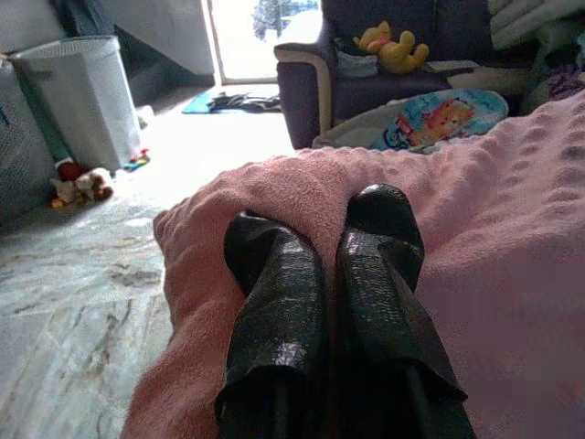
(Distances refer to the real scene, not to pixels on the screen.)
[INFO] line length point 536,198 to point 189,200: 4.8 inches
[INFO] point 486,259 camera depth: 3.9 inches
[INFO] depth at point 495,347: 3.6 inches
